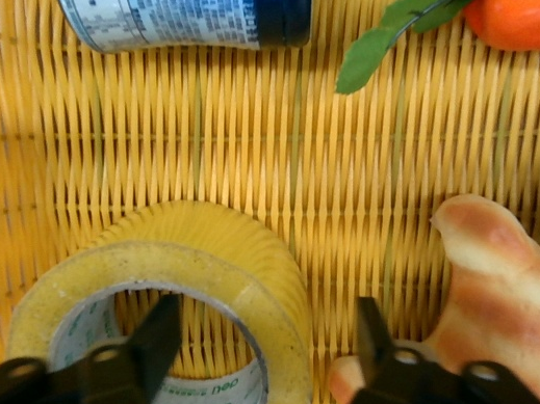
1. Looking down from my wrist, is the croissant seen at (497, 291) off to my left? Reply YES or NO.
NO
